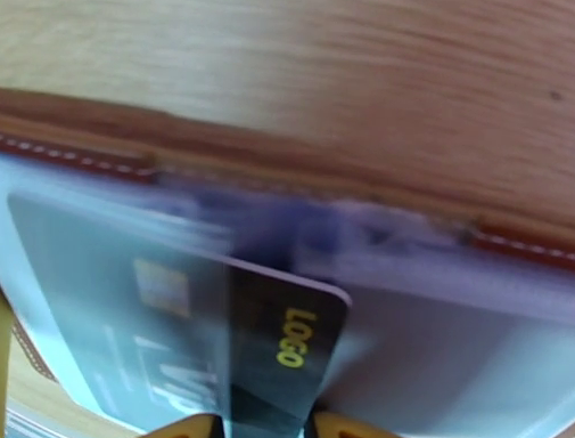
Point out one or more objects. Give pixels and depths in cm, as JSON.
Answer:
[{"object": "dark rectangular credit card", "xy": [287, 338], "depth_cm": 7.5}]

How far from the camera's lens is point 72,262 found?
78mm

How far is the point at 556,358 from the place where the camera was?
6.8 cm

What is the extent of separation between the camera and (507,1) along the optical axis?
4.1 centimetres

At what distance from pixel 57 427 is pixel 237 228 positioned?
221mm

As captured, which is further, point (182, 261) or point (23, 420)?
point (23, 420)

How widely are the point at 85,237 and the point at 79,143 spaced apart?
0.016m

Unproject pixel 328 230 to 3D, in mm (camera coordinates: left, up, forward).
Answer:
(-5, -2, 62)

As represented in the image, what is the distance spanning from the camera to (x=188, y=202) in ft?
0.207

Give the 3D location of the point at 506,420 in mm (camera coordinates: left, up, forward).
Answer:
(-45, -41, 82)

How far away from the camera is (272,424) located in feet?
0.312

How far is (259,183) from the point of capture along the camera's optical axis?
6.2 centimetres

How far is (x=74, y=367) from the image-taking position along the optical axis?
4.26 inches

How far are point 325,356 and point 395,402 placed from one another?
0.019 meters

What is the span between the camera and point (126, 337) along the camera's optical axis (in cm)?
8.8

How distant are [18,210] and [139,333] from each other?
0.105ft
